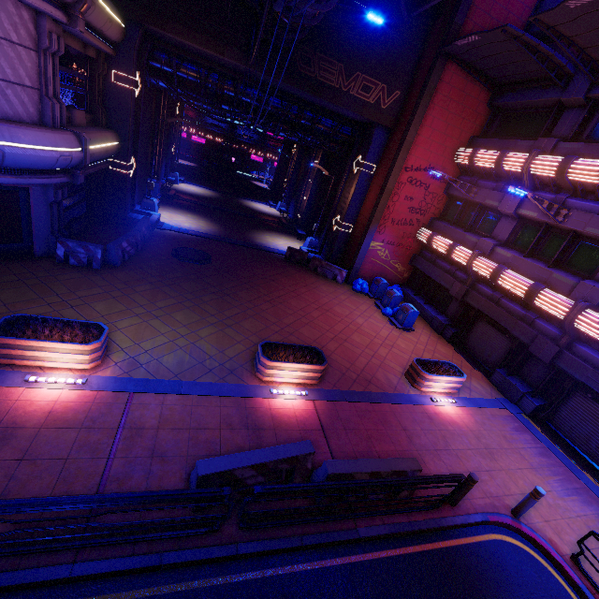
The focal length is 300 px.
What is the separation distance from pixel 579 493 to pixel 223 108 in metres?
24.6

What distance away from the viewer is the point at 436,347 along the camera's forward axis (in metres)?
15.2

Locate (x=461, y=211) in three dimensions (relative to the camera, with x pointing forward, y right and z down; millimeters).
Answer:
(17328, 9395, -5117)

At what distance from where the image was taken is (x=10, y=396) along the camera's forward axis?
6.51 m

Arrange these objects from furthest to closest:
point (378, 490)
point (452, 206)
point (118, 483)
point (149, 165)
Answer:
1. point (149, 165)
2. point (452, 206)
3. point (378, 490)
4. point (118, 483)

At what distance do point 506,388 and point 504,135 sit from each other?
510 inches

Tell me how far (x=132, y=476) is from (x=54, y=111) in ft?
37.9

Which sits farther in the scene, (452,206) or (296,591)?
(452,206)

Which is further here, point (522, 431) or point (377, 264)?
point (377, 264)

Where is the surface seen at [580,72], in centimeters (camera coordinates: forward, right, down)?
(1209, 1135, -916)

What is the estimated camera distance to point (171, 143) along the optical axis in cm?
3003

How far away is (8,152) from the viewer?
841 cm

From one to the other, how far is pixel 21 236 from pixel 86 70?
792 cm

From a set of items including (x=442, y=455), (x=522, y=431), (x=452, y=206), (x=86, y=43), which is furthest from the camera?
(x=452, y=206)

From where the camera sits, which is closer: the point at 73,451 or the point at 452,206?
the point at 73,451

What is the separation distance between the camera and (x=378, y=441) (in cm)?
856

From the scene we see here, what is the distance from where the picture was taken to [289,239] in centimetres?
2525

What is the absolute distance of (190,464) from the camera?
6.39 meters

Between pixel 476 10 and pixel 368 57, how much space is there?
5040 mm

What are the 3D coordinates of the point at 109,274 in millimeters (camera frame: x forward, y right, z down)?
(11953, -7601, -990)

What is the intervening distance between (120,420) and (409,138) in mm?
17614

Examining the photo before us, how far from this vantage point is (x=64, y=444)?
19.7 feet

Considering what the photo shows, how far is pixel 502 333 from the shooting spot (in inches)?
555
